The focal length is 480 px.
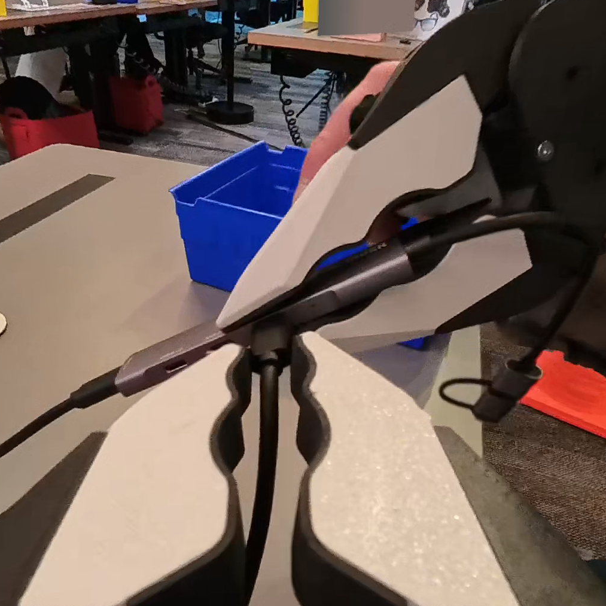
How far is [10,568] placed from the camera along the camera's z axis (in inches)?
2.33

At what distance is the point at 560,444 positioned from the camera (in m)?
1.349

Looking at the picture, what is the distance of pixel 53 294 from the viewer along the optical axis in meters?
0.502

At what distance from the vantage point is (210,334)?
0.505 ft

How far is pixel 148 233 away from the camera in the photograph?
646 mm
